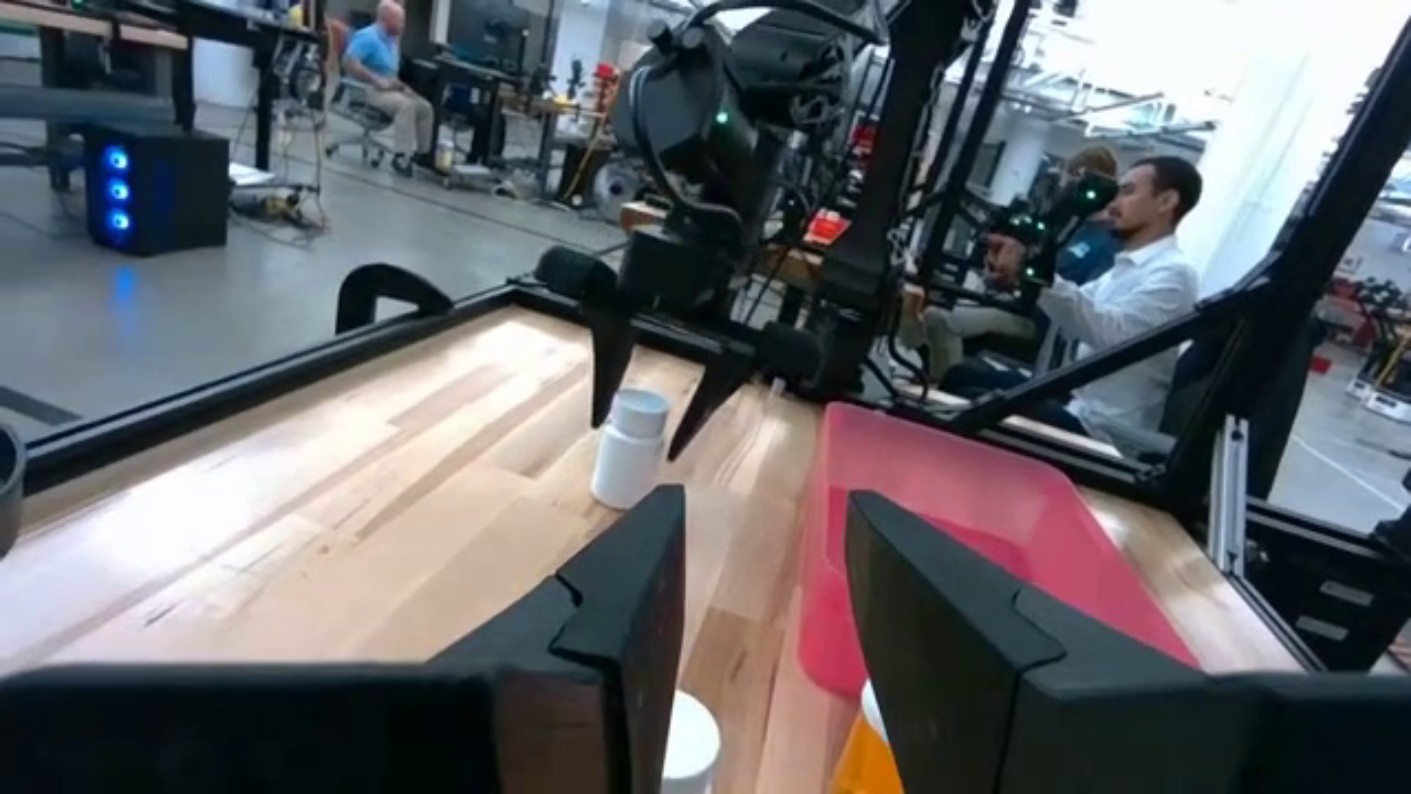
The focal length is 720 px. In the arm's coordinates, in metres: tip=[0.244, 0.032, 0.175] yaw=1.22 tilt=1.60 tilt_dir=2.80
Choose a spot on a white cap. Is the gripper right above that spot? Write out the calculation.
White cap: pixel (640, 406)
Where the gripper would land: below the image
Gap right in the image ~ -0.030 m
Gap up in the image ~ 0.330 m
Image right, in the arm's axes = (cos(yaw), sin(yaw)) = (cos(1.22), sin(1.22)) = (0.344, 0.939)
Image up, in the arm's axes = (-sin(yaw), cos(yaw)) = (-0.939, 0.344)
Move = gap right * image right + gap up * image up = -0.030 * (0.344, 0.939) + 0.330 * (-0.939, 0.344) = (-0.320, 0.085) m
New position = tip + move = (0.244, 0.032) + (-0.320, 0.085) = (-0.076, 0.117) m
Length of the move = sqrt((-0.320)**2 + 0.085**2) = 0.331 m
Lined up (within 0.02 m)? 0.331 >= 0.02, so no
